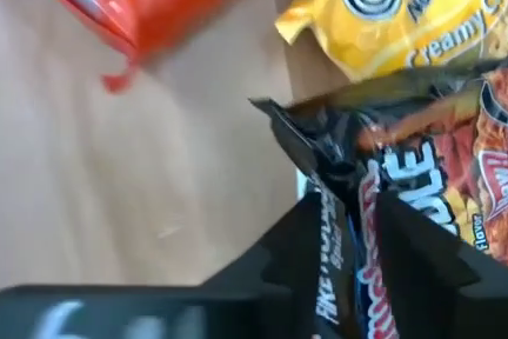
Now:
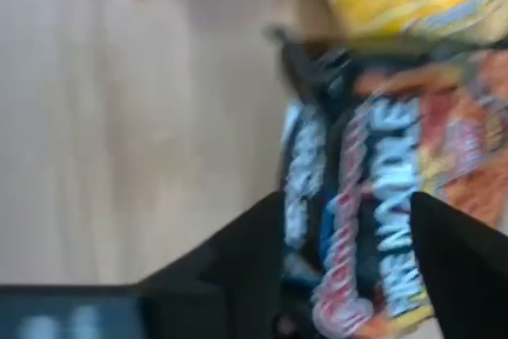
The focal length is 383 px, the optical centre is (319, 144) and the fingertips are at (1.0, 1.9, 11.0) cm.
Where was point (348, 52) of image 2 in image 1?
[344, 109]
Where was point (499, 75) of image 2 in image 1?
out of view
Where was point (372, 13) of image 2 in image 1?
[368, 55]
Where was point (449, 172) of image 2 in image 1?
[487, 211]
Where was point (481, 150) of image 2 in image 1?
out of view
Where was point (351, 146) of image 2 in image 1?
[368, 208]
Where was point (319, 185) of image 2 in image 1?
[340, 261]
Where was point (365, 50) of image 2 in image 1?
[362, 102]
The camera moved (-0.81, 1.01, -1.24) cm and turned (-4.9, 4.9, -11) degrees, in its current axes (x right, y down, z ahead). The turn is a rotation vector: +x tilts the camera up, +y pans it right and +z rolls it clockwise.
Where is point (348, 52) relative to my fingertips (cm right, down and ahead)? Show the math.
In image 1: (344, 109)
Lens distortion: small
Corrected for the turn = (344, 109) rotated by (4.9, -4.9, 11) degrees = (321, 78)
Parallax in x = 321 - 348 = -27 px
Pixels from centre = 321 - 319 = 2 px
Depth = (focal length * move right - pixels from centre * move ahead) / parallax = (383 * (-0.81) - 2 * (-1.24)) / (-27) = (-310.23 - (-2.48)) / (-27) = -307.75 / (-27) = 11.4 cm
Right of the camera = (x - centre x) * depth / focal length = (348 - 319) * 11.4 / 383 = 0.9 cm
Down from the camera = (y - centre y) * depth / focal length = (52 - 144) * 11.4 / 383 = -2.7 cm
From the fingertips = (right, down, depth) - fingertips = (0.9, -2.7, 11.4) - (1.0, 1.9, 11.0) = (-0.1, -4.6, 0.4) cm
Would the fingertips close on that exact spot? no
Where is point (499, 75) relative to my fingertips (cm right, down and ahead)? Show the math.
In image 1: out of view, so can't triangulate
Depth by eye: about 14.4 cm
Right of the camera = (x - centre x) * depth / focal length = (499 - 319) * 14.4 / 383 = 6.8 cm
Down from the camera = (y - centre y) * depth / focal length = (75 - 144) * 14.4 / 383 = -2.6 cm
From the fingertips = (right, down, depth) - fingertips = (6.8, -2.6, 14.4) - (1.0, 1.9, 11.0) = (5.8, -4.5, 3.4) cm
Would the fingertips close on that exact spot? no
